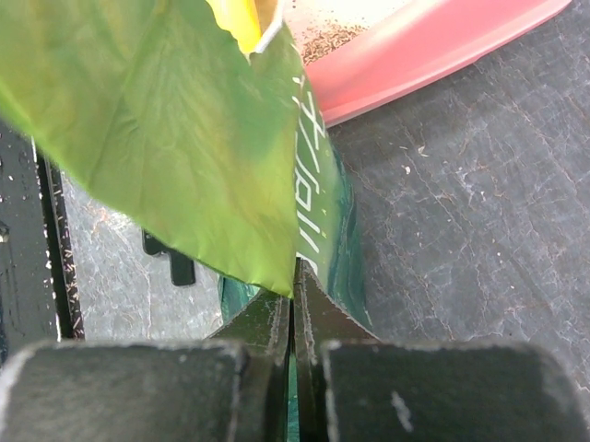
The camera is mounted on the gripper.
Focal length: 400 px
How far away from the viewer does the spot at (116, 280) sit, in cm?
~40.0 centimeters

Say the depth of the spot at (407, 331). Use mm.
~370 millimeters

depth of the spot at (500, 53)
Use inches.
~16.1 inches

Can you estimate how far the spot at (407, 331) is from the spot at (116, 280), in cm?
~28.9 centimeters

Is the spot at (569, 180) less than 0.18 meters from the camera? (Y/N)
N

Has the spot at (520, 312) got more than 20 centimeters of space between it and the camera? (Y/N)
Y

